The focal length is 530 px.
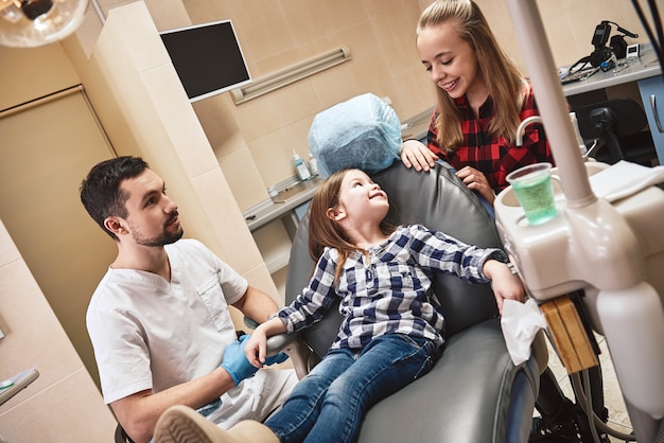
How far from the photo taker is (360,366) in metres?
1.30

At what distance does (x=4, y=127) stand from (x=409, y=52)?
2811mm

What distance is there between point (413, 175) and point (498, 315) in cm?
47

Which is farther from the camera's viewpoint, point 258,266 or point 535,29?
point 258,266

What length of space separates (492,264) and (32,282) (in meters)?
1.97

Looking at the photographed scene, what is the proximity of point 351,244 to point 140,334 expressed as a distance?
2.24 feet

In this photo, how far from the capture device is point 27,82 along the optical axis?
116 inches

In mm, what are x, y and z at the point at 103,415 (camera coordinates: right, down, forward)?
(-1040, 885, 2416)

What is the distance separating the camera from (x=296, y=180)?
359cm

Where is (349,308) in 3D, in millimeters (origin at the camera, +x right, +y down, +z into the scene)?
(50, 251, 1521)

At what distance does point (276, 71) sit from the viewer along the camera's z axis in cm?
355

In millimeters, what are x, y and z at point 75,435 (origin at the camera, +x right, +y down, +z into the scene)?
(-1126, 939, 2334)

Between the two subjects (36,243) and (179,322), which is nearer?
(179,322)

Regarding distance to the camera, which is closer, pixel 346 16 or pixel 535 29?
pixel 535 29

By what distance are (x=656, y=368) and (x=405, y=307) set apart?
0.69m

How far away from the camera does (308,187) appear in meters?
3.24

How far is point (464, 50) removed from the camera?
1.48 meters

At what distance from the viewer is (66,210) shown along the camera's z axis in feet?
10.2

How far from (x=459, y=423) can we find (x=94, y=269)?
275 centimetres

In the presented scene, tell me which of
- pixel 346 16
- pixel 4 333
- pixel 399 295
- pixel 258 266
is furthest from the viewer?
pixel 346 16

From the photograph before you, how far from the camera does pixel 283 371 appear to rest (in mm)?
1808

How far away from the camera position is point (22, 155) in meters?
2.98

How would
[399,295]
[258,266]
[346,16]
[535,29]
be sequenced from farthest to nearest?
[346,16]
[258,266]
[399,295]
[535,29]
